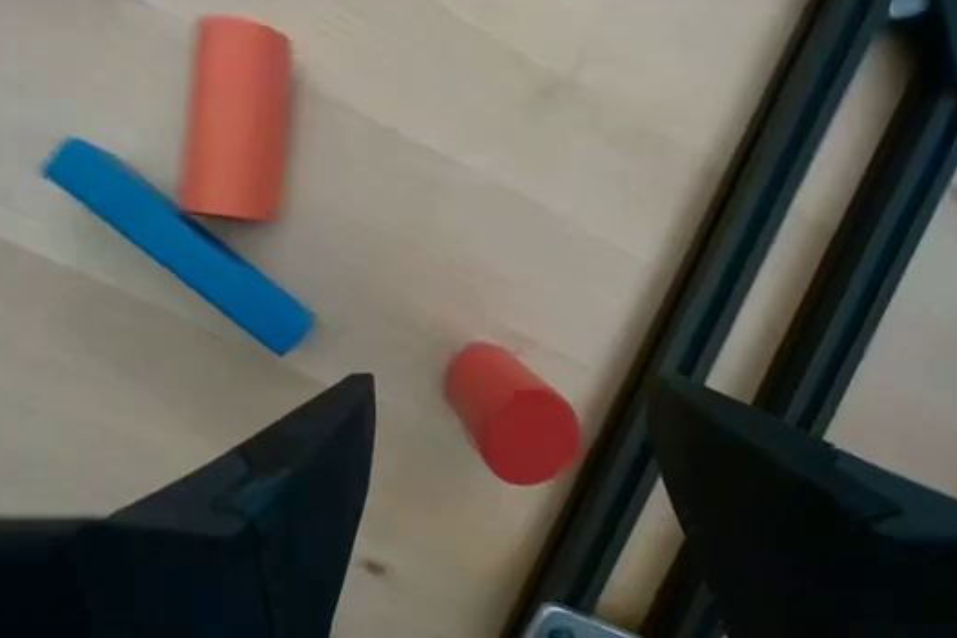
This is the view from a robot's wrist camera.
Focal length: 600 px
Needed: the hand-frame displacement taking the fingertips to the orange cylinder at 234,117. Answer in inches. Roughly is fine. Left by 3 in; up by 2 in; forward by 4 in.
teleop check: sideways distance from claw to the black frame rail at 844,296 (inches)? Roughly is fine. Right by 5 in.
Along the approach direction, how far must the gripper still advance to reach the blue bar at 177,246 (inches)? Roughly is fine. 3 in.
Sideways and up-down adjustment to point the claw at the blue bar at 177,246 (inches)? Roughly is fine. Left by 4 in; up by 0 in.
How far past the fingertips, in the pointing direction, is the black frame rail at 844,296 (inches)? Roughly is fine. 5 in.
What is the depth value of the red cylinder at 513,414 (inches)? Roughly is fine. 7 in.
